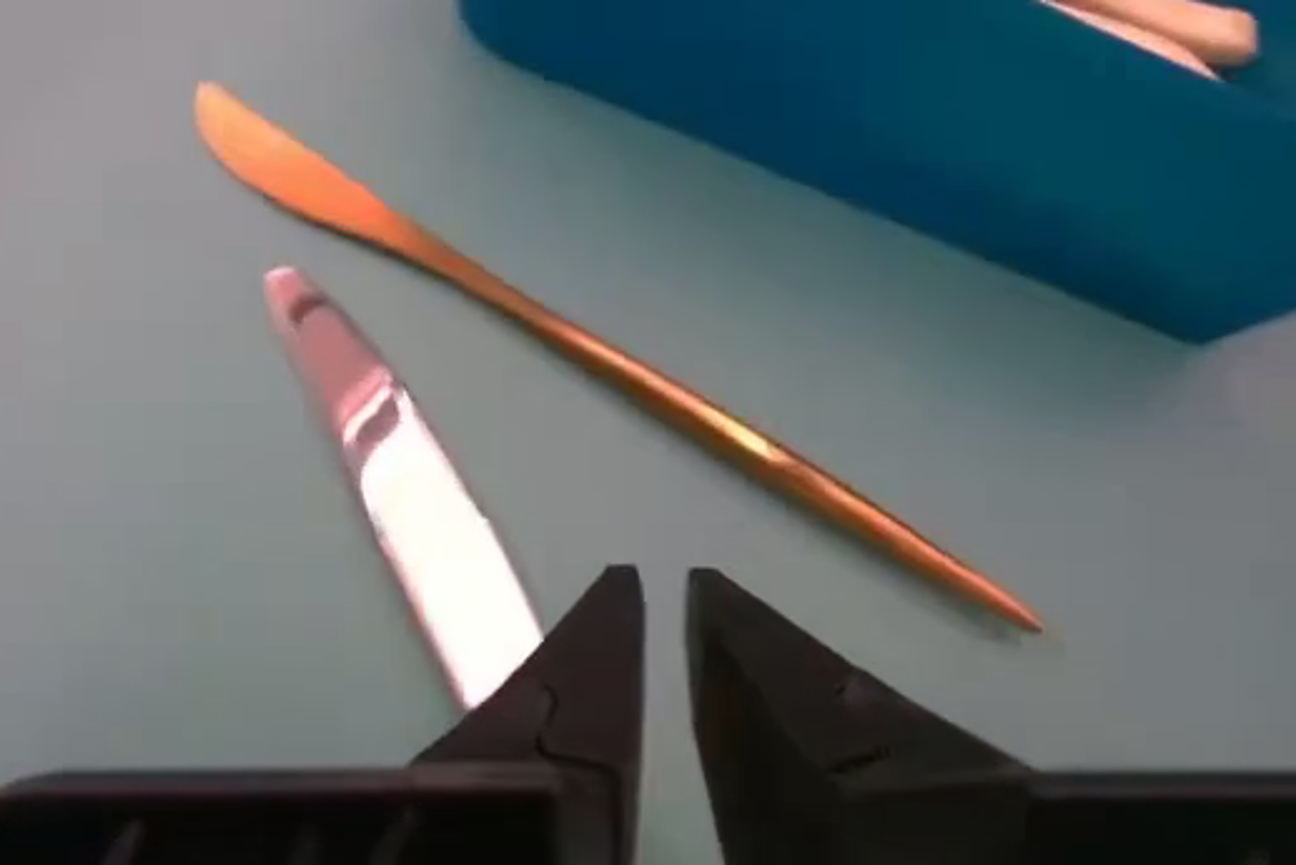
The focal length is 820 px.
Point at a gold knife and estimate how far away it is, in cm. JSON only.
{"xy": [610, 352], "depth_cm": 17.6}
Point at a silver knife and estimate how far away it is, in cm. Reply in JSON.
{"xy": [384, 465], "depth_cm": 15.7}
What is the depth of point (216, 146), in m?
0.174
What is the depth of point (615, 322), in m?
0.184
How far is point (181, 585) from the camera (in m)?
0.141
